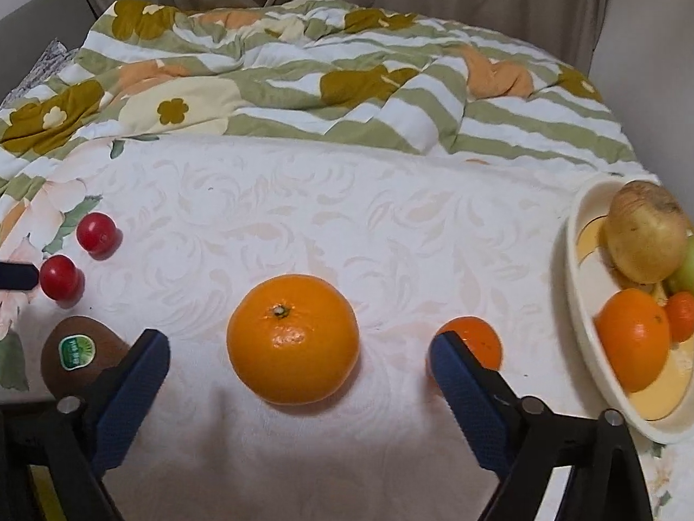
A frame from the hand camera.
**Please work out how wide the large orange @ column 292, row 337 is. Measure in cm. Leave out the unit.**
5.6

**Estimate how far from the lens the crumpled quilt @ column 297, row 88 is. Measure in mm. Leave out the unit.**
604

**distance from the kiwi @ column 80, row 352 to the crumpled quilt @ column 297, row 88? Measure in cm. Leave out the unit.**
60.0

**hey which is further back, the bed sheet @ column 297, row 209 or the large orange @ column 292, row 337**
bed sheet

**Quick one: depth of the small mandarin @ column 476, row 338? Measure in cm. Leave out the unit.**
12.8

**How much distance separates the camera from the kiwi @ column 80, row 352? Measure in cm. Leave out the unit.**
13.3

